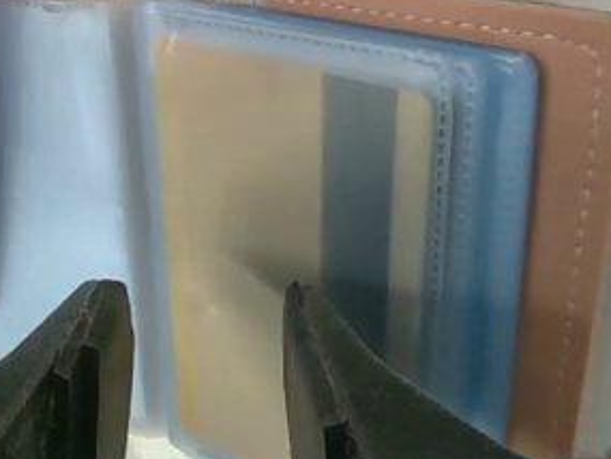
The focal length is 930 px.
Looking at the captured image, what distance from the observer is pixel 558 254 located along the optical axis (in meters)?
0.137

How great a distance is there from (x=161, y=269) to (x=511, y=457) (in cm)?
10.6

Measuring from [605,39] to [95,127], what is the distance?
3.59 inches

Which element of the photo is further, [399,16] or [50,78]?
[50,78]

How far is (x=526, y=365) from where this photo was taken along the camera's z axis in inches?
5.76

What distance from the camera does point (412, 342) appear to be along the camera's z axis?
0.501ft

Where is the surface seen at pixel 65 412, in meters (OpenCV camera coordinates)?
(-0.025, 0.019, 0.098)

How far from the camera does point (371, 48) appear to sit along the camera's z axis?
137 mm

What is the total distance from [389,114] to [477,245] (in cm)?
2.3

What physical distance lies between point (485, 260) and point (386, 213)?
0.054 feet

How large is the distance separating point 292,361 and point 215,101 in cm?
4.7

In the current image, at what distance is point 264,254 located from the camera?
16.2 centimetres

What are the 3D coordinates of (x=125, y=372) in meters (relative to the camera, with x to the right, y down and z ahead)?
(-0.028, 0.022, 0.145)

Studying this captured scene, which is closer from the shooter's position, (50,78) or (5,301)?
(50,78)

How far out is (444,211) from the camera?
0.461 feet

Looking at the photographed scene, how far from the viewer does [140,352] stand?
0.191 metres

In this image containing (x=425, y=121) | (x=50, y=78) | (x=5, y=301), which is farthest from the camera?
(x=5, y=301)

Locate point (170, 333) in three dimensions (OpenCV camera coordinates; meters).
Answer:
(-0.027, 0.020, 0.184)

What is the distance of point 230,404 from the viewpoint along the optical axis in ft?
0.598

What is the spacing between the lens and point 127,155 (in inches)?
6.71

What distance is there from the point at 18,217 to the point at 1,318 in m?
0.032

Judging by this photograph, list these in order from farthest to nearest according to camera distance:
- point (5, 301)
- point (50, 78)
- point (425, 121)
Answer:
point (5, 301)
point (50, 78)
point (425, 121)

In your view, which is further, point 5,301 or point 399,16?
point 5,301
